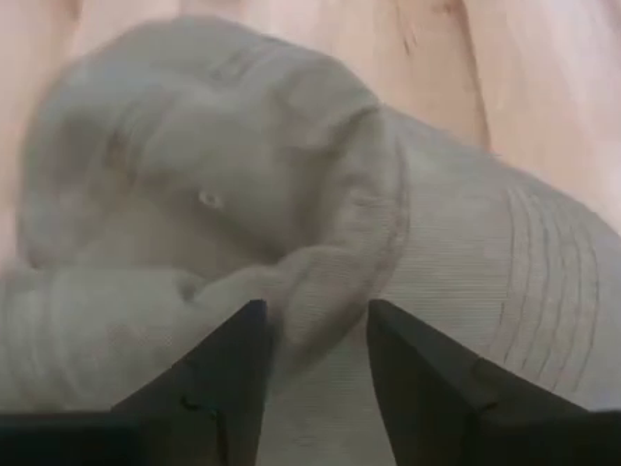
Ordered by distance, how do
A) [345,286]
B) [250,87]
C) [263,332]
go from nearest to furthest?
[263,332]
[345,286]
[250,87]

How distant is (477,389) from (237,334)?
41 mm

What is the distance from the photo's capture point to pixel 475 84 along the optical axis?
20.2 cm

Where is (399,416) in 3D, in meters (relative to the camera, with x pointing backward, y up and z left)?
(-0.086, -0.035, -0.017)

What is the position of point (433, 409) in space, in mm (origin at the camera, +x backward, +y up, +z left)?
(-73, -28, -19)

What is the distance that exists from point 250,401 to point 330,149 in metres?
0.081

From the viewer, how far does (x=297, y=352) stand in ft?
0.371

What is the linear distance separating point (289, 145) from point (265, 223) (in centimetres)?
2.4

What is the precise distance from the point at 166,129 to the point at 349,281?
0.218 feet

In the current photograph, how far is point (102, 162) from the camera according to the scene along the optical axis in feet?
0.429

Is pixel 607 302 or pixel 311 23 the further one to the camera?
pixel 311 23

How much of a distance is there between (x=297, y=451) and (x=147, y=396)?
76 millimetres

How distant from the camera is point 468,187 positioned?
5.42 inches

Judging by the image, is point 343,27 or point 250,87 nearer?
point 250,87

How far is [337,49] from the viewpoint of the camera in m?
0.203

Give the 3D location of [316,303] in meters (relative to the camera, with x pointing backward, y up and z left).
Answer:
(-0.114, -0.018, -0.001)

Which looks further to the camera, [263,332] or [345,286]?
[345,286]

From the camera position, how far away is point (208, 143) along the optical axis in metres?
0.129

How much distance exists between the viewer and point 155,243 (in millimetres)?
135

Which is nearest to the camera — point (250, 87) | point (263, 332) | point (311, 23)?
point (263, 332)

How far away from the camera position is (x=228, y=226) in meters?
0.134

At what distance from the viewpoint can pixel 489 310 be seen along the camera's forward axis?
0.403ft
